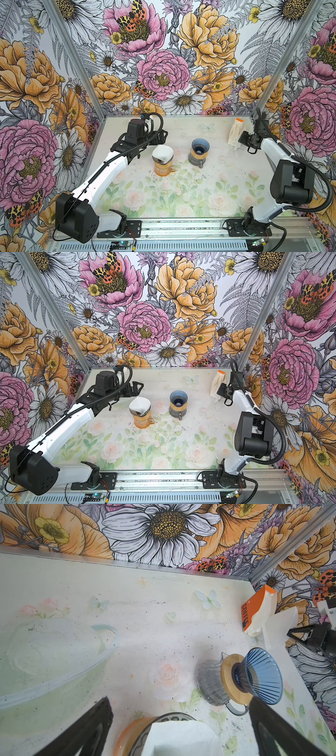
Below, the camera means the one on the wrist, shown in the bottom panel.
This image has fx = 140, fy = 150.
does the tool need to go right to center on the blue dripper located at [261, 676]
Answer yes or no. yes
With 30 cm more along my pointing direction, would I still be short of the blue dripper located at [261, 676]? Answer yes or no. no
